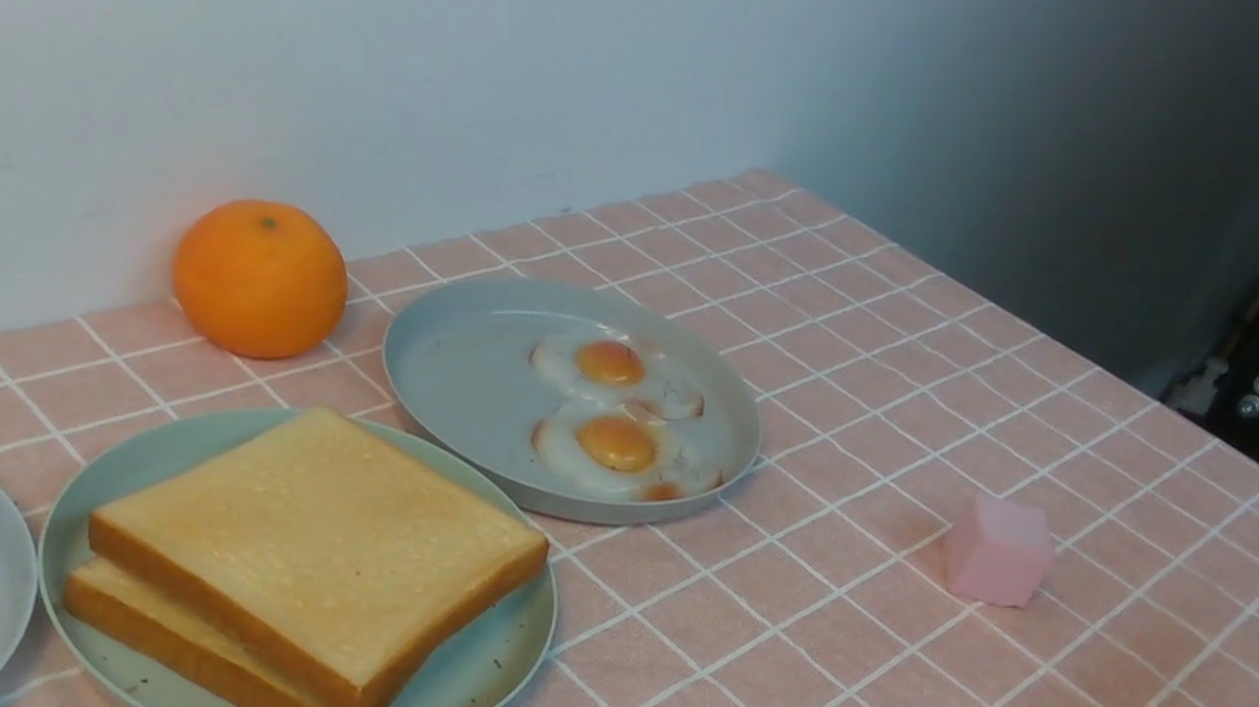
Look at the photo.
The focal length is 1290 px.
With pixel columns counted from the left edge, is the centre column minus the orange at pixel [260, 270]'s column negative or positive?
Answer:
positive
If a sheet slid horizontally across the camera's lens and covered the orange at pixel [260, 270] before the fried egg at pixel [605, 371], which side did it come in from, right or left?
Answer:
left
